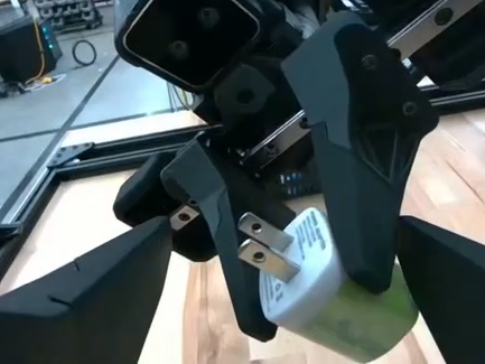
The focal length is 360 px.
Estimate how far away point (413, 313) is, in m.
0.10
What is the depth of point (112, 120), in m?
2.87
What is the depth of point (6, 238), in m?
0.43
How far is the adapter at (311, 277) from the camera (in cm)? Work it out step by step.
Physical size ≈ 5.2 cm
Endpoints: (239, 227), (400, 339)
Size in pixels = √((400 − 239)² + (339 − 227)²) = 196 px
Distance from the camera = focal length × physical size ÷ size in pixels = 360 × 5.2 ÷ 196 = 9.6 cm
